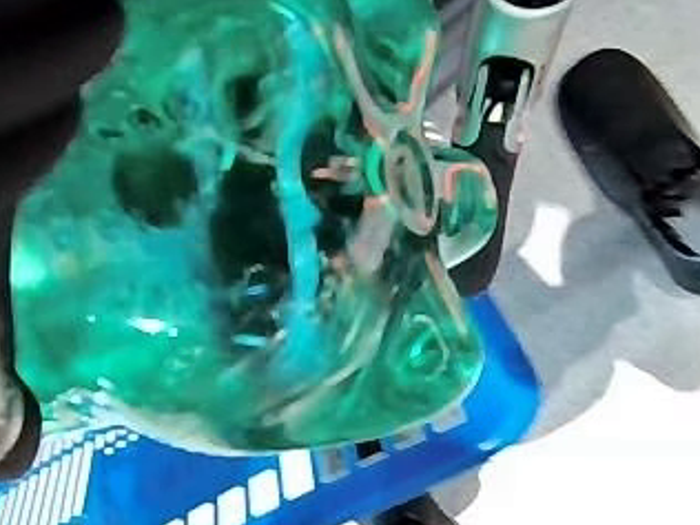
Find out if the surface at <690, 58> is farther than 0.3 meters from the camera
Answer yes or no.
yes
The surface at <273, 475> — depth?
0.342 meters from the camera.
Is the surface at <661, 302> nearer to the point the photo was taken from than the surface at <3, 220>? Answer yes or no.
no
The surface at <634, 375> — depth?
I'd estimate 0.616 meters.
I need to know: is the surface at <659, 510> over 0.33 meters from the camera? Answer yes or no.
yes
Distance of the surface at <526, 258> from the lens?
About 0.625 meters.
